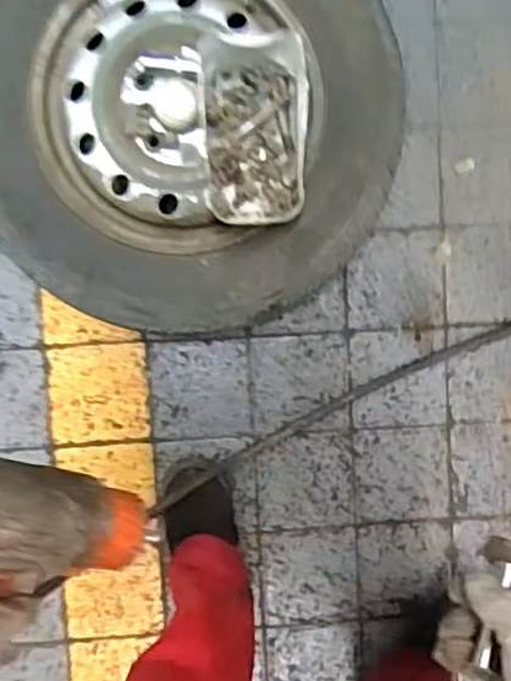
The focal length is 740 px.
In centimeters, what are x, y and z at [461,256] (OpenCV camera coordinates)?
(32.1, -13.1, 114.6)

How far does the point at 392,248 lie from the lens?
1.144m

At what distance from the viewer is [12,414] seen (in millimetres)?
1155

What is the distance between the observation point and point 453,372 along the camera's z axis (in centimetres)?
115.2

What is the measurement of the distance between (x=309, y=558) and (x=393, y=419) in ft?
0.847

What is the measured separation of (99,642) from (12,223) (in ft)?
2.183

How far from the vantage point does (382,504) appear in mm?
1159

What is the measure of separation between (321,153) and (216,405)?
1.371ft

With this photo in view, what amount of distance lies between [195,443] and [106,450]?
138 mm

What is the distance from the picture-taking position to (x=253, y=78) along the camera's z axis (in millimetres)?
943

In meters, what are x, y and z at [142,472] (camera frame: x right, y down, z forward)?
(-0.177, 0.207, 1.166)

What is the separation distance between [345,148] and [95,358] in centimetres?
49.6

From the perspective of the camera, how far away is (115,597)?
3.866ft

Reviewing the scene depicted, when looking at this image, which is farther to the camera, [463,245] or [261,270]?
[463,245]

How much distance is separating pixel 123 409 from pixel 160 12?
0.562 m

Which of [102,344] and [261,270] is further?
[102,344]

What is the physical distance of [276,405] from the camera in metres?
1.151

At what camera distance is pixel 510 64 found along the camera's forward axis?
112.2 cm

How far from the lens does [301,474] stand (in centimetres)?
115.7

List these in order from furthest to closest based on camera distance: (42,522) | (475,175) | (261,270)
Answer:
(475,175) > (261,270) > (42,522)

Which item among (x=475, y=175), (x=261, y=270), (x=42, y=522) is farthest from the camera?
(x=475, y=175)

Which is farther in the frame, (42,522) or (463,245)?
(463,245)

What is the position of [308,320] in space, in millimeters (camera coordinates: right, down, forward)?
(81, -30, 1134)
